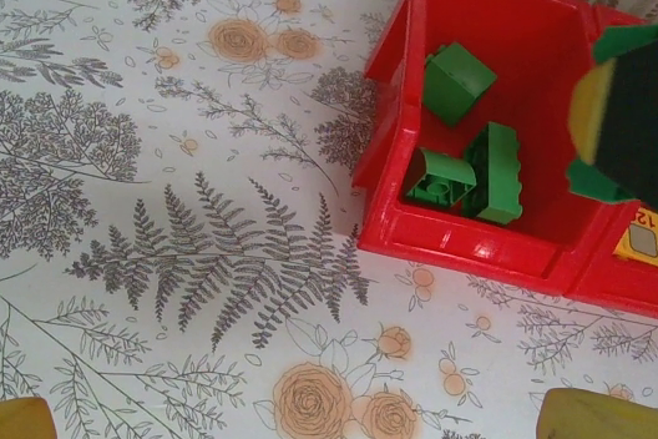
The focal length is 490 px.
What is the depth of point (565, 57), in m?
0.297
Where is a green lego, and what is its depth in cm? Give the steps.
Location: (457, 77)
Endpoints: (428, 106), (472, 56)
Size in the image = sqrt((472 - 428)^2 + (106 - 56)^2) = 67 px
Physical size: about 4.2 cm
Distance from the camera = focal length * physical size / size in the image = 490 * 4.2 / 67 = 30.7 cm
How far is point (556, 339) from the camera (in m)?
0.286
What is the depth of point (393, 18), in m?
0.292
